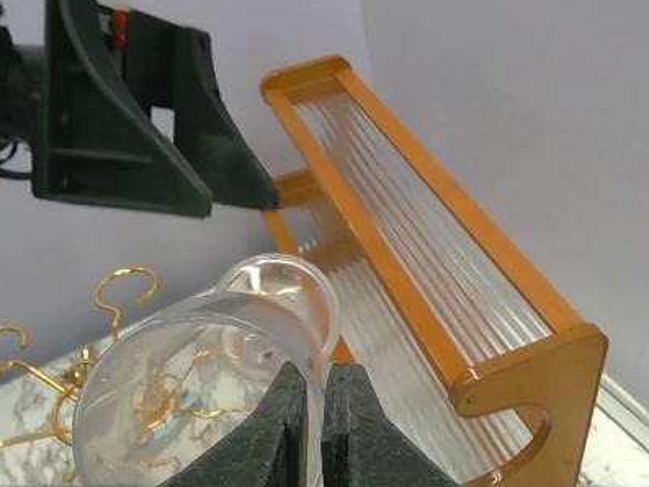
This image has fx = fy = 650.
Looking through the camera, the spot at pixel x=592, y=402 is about 43.7 cm away.
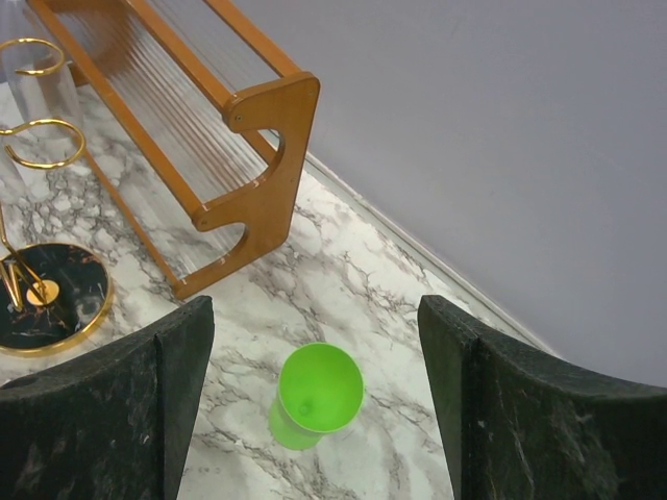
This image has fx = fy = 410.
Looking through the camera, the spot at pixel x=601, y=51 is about 40.2 cm away.
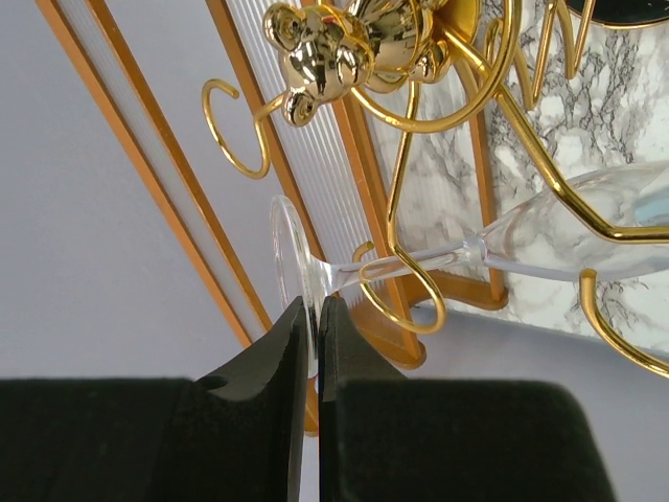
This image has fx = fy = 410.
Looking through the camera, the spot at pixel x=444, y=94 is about 44.7 cm away.
